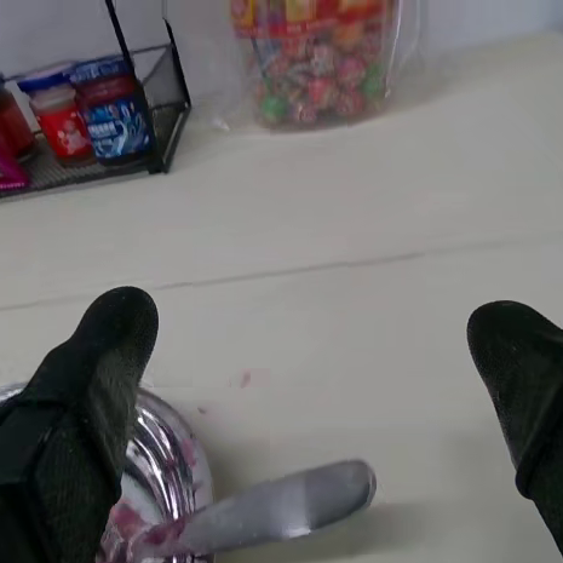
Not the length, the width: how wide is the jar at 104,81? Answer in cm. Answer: Approximately 4.9 cm.
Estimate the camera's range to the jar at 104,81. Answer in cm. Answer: Maybe 38.1 cm.
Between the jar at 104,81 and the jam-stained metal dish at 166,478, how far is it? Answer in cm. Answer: About 34.2 cm, straight-line.
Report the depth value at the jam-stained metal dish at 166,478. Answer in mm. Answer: The camera is 146 mm from the jam-stained metal dish at 166,478.
